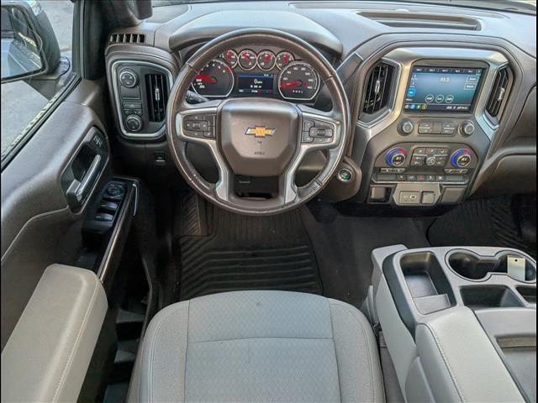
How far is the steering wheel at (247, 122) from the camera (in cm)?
79.7
